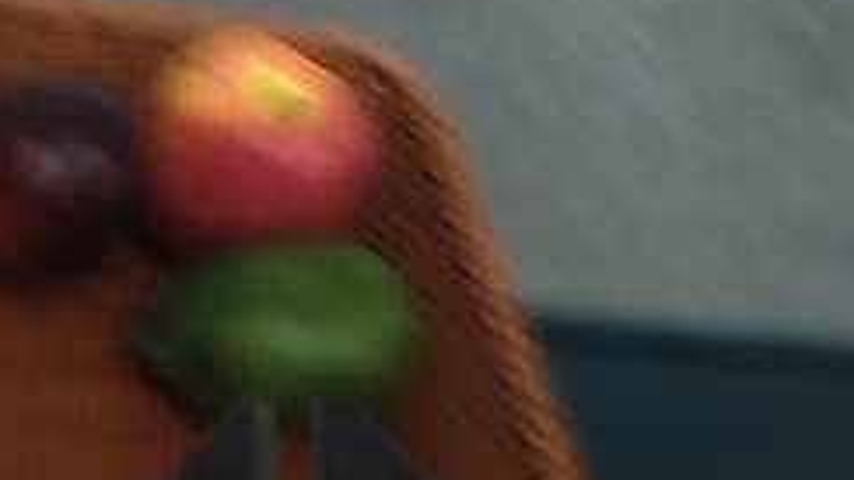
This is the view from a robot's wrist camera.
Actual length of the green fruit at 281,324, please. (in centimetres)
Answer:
I'd put the green fruit at 281,324 at 8.0 centimetres.
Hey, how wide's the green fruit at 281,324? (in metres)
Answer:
roughly 0.048 metres
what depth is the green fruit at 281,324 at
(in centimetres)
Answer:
43.6 centimetres or so.
